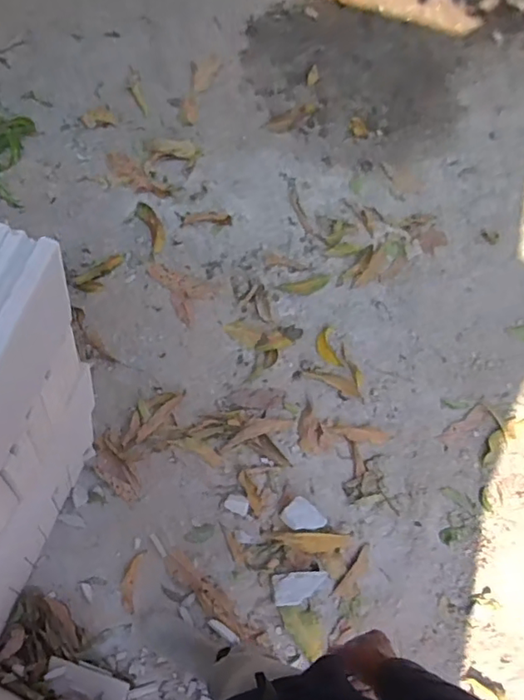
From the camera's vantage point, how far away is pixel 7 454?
828 mm

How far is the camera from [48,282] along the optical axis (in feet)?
2.72

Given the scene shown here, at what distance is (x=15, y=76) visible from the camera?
2221 millimetres

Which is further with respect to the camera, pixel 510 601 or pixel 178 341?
pixel 178 341

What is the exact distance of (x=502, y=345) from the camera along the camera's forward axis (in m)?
1.95

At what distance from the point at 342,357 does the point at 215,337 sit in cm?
39.7

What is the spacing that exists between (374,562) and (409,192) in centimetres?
138.9

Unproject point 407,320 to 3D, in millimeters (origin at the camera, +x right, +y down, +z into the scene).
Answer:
(457, -78, 1965)

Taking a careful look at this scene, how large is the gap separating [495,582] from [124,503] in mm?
1018

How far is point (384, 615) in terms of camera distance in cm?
141.2

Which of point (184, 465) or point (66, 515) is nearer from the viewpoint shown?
point (66, 515)

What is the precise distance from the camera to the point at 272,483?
152.8cm

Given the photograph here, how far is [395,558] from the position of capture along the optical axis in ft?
4.91

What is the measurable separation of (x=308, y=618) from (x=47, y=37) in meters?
2.29

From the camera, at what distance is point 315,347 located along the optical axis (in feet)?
5.95

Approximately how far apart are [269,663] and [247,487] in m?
0.77

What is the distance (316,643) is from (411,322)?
1.08 meters

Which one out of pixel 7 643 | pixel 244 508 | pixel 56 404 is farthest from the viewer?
pixel 244 508

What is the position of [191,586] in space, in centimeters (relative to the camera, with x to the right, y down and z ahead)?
(-17.1, 58.0, 129.7)

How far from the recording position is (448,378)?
6.039 ft

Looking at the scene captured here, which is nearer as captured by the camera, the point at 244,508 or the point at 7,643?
the point at 7,643

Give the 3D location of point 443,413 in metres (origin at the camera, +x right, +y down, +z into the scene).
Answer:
(0.534, 0.204, 1.775)

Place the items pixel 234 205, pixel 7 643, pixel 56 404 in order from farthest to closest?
pixel 234 205
pixel 7 643
pixel 56 404
